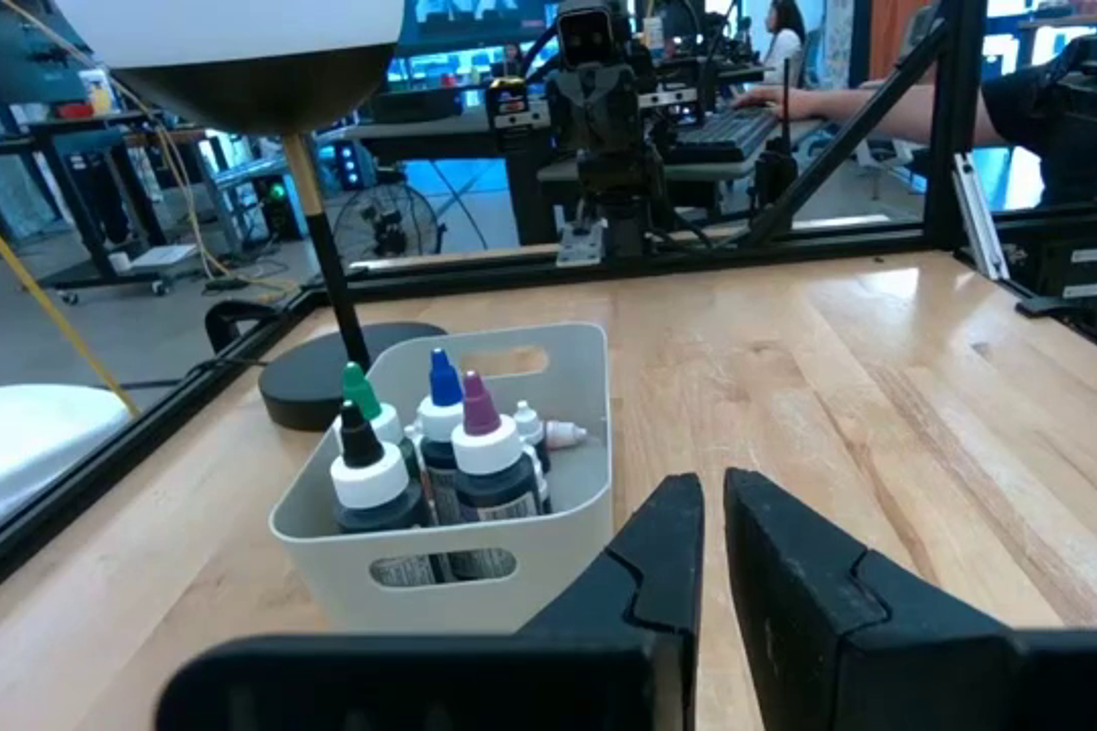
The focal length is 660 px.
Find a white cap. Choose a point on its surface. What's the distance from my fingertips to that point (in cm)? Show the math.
Where the fingertips would meet: pixel (705, 487), depth ≈ 11.0 cm
White cap: pixel (366, 486), depth ≈ 25.6 cm
Forward = object depth - fingertip depth = 25.6 - 11.0 = 14.6 cm
Right of the fingertips ≈ -11.9 cm
Down from the fingertips ≈ 2.5 cm
Straight-line distance = sqrt(forward^2 + right^2 + down^2) = sqrt(14.6^2 + (-11.9)^2 + 2.5^2) = 19.0 cm
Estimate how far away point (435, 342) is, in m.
0.41
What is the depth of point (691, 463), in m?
0.42
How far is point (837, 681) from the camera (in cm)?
5.9
